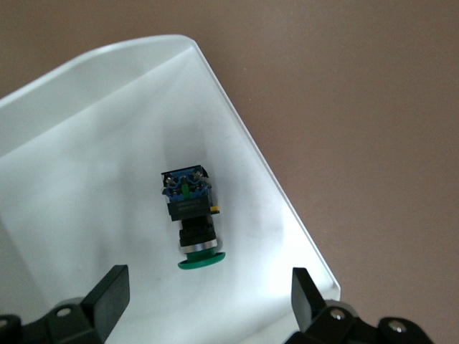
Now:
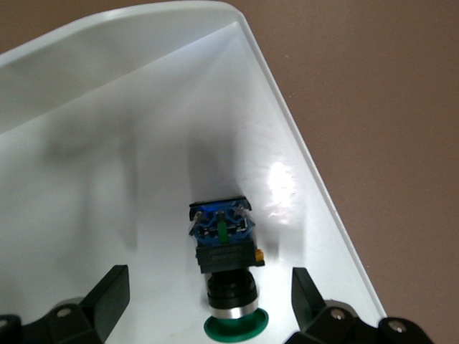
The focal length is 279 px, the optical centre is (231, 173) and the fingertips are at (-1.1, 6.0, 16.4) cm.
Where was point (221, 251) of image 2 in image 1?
[185, 204]
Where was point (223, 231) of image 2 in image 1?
[186, 190]
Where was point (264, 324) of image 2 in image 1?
[221, 255]
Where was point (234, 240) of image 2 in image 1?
[194, 196]
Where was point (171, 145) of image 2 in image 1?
[150, 136]
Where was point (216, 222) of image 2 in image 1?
[181, 184]
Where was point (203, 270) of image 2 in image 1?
[173, 218]
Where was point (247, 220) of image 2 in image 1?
[203, 181]
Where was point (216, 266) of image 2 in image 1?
[182, 215]
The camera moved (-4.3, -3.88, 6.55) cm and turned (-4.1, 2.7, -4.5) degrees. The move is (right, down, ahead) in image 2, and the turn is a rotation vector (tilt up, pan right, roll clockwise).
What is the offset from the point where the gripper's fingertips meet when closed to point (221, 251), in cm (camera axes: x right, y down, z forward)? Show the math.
In image 1: (185, 204)
Lens distortion: small
Corrected for the turn = (185, 204) rotated by (4.1, -2.7, 4.5) degrees = (170, 180)
Disparity in y = 180 - 251 = -71 px
Pixels from centre = 180 - 173 = 7 px
Depth = (focal length * move down - pixels from centre * move ahead) / disparity = (279 * (-3.88) - 7 * 6.55) / (-71) = (-1082.52 - 45.85) / (-71) = -1128.37 / (-71) = 15.9 cm
Right of the camera = (x - centre x) * depth / focal length = (221 - 231) * 15.9 / 279 = -0.6 cm
Down from the camera = (y - centre y) * depth / focal length = (251 - 173) * 15.9 / 279 = 4.4 cm
Offset = (right, down, depth) - fingertips = (-0.6, 4.4, 15.9) - (-1.1, 6.0, 16.4) = (0.5, -1.6, -0.5) cm
Between the fingers? maybe
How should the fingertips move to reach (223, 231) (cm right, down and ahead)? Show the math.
In image 1: (186, 190)
Lens distortion: small
Corrected for the turn = (186, 190) rotated by (4.1, -2.7, 4.5) degrees = (172, 166)
Disparity in y = 166 - 231 = -65 px
Pixels from centre = 166 - 173 = -7 px
Depth = (focal length * move down - pixels from centre * move ahead) / disparity = (279 * (-3.88) - (-7) * 6.55) / (-65) = (-1082.52 - (-45.85)) / (-65) = -1036.67 / (-65) = 15.9 cm
Right of the camera = (x - centre x) * depth / focal length = (223 - 231) * 15.9 / 279 = -0.5 cm
Down from the camera = (y - centre y) * depth / focal length = (231 - 173) * 15.9 / 279 = 3.3 cm
Offset = (right, down, depth) - fingertips = (-0.5, 3.3, 15.9) - (-1.1, 6.0, 16.4) = (0.6, -2.7, -0.5) cm
Between the fingers? no
